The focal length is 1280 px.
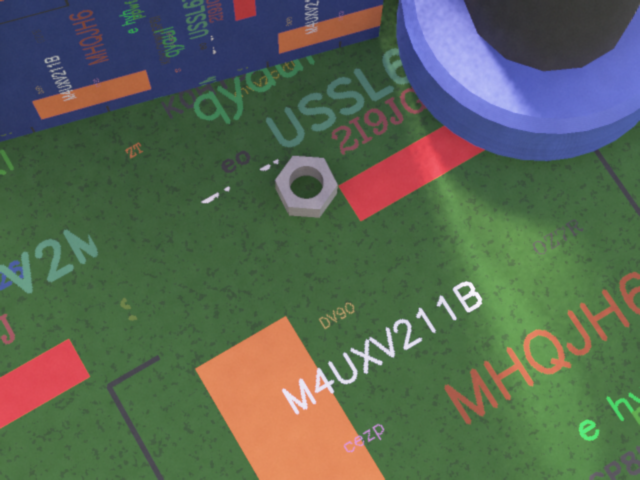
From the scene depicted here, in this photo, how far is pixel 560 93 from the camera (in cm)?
43.9

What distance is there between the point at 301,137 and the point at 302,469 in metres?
0.121

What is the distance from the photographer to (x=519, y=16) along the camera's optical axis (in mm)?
412

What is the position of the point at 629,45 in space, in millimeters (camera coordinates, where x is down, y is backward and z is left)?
(-67, -444, -107)

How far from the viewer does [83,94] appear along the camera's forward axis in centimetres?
45.2

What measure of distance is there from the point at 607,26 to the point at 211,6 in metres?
0.129

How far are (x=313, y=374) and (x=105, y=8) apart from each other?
0.143m

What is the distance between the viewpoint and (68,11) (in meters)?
0.393

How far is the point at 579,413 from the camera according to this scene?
443 millimetres

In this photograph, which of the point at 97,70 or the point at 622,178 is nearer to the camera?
the point at 97,70

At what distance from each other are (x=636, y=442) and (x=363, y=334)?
10.1 centimetres

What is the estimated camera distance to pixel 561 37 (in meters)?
0.416

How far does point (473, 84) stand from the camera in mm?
440

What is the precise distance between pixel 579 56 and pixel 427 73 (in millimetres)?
52

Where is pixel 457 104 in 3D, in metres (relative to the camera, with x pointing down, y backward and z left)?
(-0.047, -0.445, -0.048)

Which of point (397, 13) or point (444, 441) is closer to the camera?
point (444, 441)

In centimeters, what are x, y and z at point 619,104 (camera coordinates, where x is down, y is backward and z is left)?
(-4.6, -43.8, -10.2)

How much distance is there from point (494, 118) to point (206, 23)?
10.3 cm

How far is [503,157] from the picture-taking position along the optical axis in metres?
0.469

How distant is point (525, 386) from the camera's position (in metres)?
0.446
